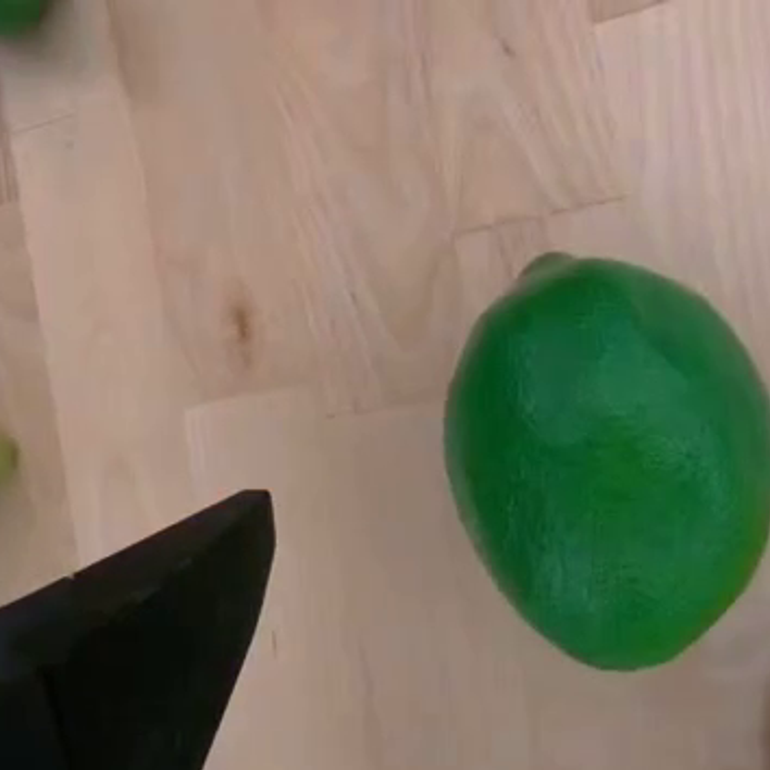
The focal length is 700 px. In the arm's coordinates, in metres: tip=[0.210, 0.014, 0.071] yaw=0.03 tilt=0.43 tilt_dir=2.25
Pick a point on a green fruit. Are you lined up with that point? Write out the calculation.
Green fruit: at (610, 403)
Where the gripper would land: (542, 498)
Error right in the picture ≈ 0.012 m
Error up in the picture ≈ 0.017 m
Picture right, in the arm's axes = (cos(yaw), sin(yaw)) = (cos(0.03), sin(0.03)) = (1.000, 0.030)
Picture up, in the arm's axes = (-sin(yaw), cos(yaw)) = (-0.030, 1.000)
Move = error right · picture right + error up · picture up = 0.012 · (1.000, 0.030) + 0.017 · (-0.030, 1.000) = (0.011, 0.017) m
Goal = tip + move = (0.210, 0.014) + (0.011, 0.017) = (0.221, 0.031) m
Length of the move = √(0.011² + 0.017²) = 0.02025 m
Lined up (within 0.02 m)? 0.02025 ≥ 0.02, so no
